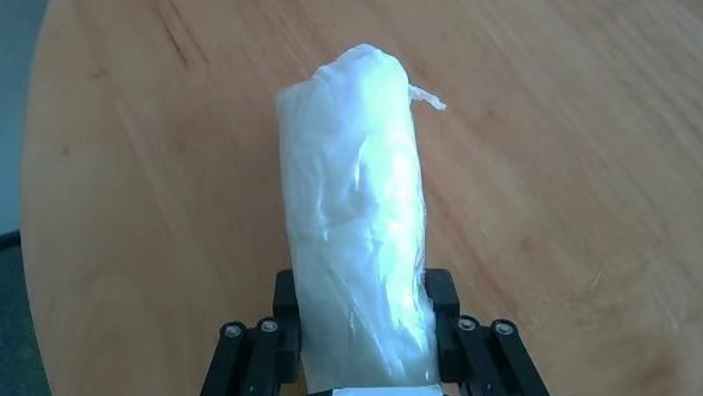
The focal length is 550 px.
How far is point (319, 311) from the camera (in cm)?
15.1
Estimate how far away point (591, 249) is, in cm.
19.1
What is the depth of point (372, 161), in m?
0.159
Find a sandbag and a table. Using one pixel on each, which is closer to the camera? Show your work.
Sandbag: pixel (358, 199), depth ≈ 15.5 cm
Table: pixel (589, 3), depth ≈ 23.2 cm
Depths: 15.5 < 23.2
Closer: sandbag
